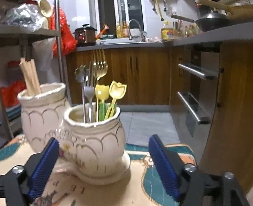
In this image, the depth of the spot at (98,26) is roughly 2.09 m.
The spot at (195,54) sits 0.76 m from the camera.
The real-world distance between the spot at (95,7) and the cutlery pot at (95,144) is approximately 2.43 m.
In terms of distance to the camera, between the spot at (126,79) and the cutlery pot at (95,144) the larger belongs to the spot at (126,79).
